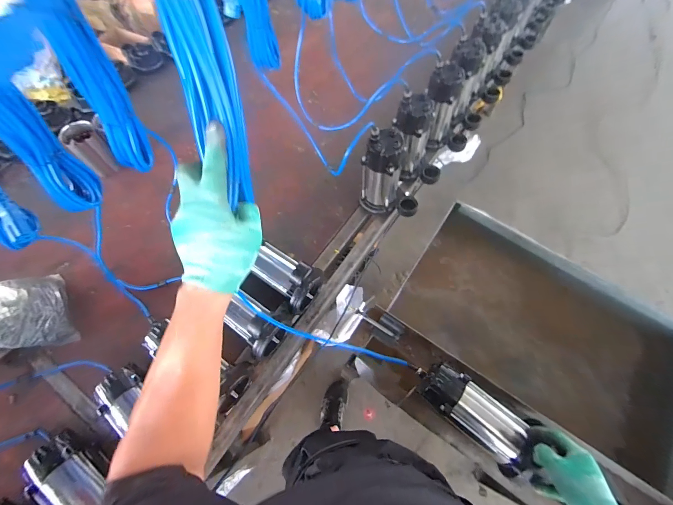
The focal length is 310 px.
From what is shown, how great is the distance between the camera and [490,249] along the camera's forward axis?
104.7 centimetres

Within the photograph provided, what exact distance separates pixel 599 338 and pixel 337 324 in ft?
2.87

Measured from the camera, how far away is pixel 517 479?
567mm

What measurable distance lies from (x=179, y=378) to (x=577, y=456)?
0.60 meters

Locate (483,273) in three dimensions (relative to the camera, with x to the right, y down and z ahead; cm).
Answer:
(51.9, 7.3, 108.2)

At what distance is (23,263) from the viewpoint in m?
0.80

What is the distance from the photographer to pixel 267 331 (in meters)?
0.60

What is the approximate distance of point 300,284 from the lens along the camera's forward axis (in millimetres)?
657

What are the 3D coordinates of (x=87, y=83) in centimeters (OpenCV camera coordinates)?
(-35.1, -23.8, 43.3)

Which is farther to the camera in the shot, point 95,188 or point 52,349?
point 52,349

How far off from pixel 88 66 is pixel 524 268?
1.12 meters

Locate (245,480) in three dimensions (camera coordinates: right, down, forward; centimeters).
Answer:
(-35.9, 90.2, 121.5)

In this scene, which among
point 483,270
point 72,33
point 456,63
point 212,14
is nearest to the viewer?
point 212,14

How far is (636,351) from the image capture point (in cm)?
77.6

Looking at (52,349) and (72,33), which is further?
(52,349)

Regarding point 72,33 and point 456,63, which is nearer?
point 72,33

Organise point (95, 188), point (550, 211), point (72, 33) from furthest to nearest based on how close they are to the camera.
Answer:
point (550, 211), point (95, 188), point (72, 33)

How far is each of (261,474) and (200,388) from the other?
1.16 metres

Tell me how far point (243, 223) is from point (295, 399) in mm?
1202

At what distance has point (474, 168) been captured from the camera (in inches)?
75.63

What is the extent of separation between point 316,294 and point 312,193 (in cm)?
31.4

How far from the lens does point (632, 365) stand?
78.2 cm

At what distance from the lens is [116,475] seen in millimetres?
310
